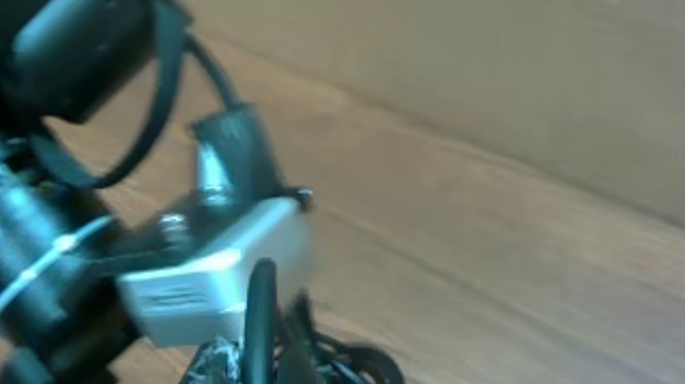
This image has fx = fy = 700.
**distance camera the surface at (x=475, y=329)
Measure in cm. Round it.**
64 cm from the camera.

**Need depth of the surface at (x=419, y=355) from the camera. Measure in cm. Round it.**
63 cm, roughly.

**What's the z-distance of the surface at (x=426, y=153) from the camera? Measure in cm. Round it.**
It's roughly 79 cm from the lens.

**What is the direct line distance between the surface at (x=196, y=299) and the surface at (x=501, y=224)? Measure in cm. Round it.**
Around 56 cm, point to point.

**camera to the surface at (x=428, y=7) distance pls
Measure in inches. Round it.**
Around 28 in.

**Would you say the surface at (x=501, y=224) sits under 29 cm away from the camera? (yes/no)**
no

